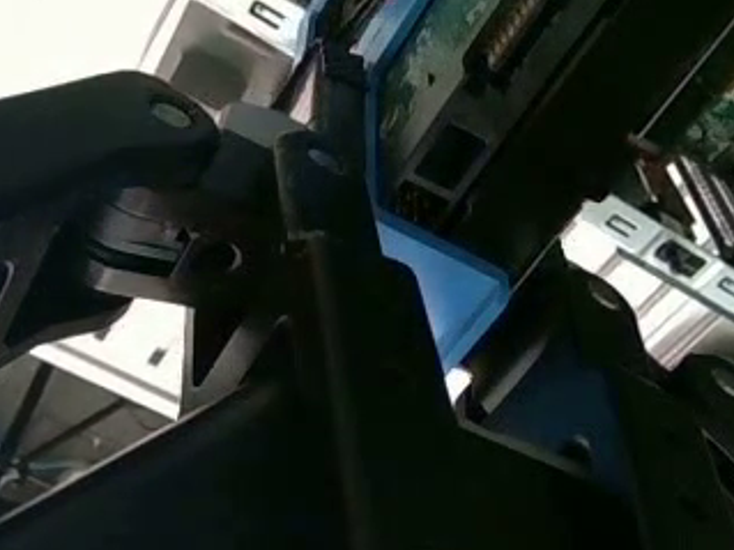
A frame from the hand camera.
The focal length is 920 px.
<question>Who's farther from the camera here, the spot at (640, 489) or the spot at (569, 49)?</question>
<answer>spot at (569, 49)</answer>
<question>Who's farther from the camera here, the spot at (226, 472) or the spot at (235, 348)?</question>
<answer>spot at (235, 348)</answer>
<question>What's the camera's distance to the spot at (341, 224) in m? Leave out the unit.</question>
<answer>0.104</answer>
